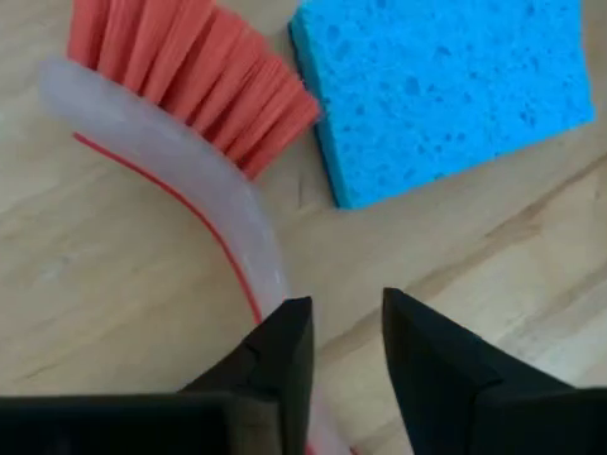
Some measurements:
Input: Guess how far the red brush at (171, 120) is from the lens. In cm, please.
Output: 10.0 cm
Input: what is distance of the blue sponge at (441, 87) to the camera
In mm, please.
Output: 133 mm
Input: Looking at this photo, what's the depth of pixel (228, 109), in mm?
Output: 104 mm
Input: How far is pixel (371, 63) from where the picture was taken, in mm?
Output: 124 mm
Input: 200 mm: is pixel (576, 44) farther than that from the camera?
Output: no
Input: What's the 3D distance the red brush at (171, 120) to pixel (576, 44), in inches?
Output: 5.6 in
